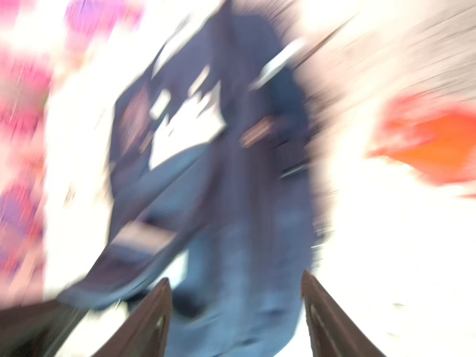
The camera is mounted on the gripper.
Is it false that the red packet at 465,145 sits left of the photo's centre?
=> yes
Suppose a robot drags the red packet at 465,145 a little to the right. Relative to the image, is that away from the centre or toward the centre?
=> away from the centre
